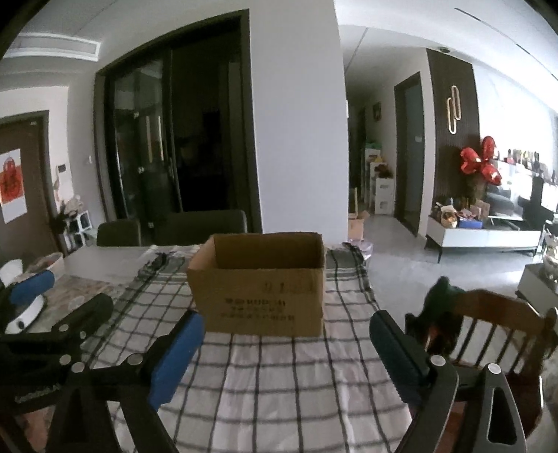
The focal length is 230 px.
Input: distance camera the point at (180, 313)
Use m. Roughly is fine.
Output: 0.5 meters
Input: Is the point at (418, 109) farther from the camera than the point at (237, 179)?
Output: yes
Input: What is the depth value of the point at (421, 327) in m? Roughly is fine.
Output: 0.4 meters
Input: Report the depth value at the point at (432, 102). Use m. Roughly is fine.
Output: 1.8 meters
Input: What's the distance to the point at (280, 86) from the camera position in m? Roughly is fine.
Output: 1.3 meters
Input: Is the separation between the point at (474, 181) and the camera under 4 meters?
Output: yes
